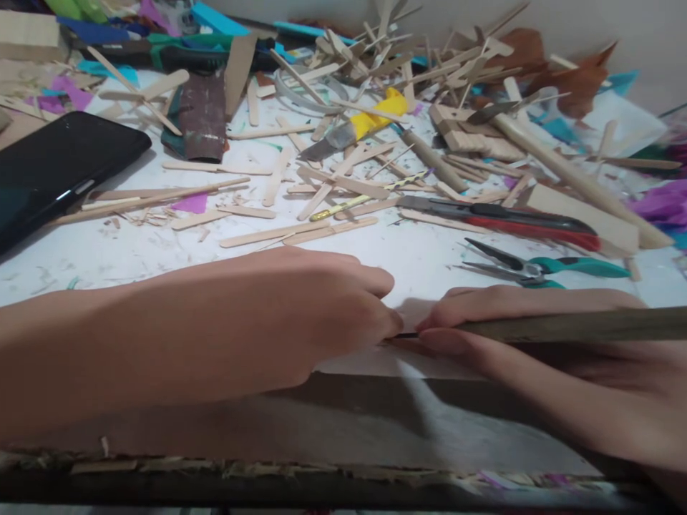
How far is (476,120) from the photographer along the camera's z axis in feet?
1.05

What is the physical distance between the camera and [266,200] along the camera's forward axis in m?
0.18

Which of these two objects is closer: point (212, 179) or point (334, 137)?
point (212, 179)

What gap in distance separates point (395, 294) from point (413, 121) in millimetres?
281

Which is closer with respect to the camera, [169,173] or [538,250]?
[169,173]

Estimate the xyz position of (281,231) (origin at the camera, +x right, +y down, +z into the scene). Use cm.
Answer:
(-4.7, -2.7, 17.1)

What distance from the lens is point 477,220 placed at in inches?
10.28

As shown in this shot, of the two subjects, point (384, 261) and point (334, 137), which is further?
point (334, 137)

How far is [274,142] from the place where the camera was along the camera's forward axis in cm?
20.6

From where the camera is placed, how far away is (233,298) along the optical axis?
6.9 centimetres

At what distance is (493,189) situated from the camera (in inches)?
12.52

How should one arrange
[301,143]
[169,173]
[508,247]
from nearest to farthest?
[169,173], [301,143], [508,247]

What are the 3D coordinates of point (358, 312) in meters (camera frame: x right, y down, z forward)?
(0.004, 0.022, 0.076)

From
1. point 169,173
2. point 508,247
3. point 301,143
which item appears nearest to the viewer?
point 169,173

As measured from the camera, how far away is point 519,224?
0.27 meters

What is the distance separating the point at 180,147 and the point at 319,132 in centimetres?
14.1

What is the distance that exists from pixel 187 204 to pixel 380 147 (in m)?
0.21

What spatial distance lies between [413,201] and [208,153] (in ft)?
0.63

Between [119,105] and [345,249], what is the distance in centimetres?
24.2

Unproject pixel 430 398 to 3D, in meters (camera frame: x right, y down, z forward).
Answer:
(0.051, 0.121, 0.175)

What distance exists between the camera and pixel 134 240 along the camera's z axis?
0.387 feet

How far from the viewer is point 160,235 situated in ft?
0.42

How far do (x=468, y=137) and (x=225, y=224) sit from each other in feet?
0.97
